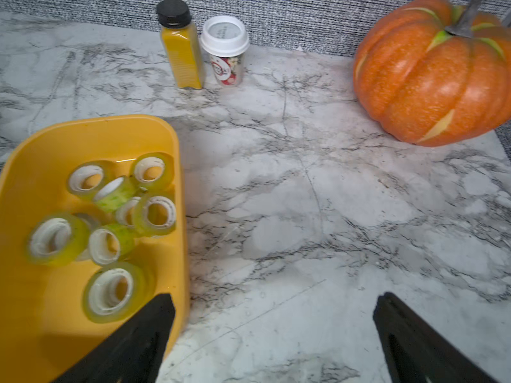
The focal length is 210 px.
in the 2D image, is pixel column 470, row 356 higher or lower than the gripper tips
Pixel column 470, row 356 is lower in the 2D image.
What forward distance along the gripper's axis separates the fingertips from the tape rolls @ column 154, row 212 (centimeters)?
Close to 15.2 centimetres.
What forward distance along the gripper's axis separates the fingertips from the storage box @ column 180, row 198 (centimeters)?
Close to 12.4 centimetres.
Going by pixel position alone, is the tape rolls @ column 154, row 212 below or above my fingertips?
The tape rolls @ column 154, row 212 appears above the fingertips in the photo.
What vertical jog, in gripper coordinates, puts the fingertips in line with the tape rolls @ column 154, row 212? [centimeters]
Move the gripper 5.1 centimetres down.
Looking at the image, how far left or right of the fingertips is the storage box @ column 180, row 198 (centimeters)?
Approximately 9.6 centimetres to the left.
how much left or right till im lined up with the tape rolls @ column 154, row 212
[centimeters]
Something like 14.5 centimetres to the left.
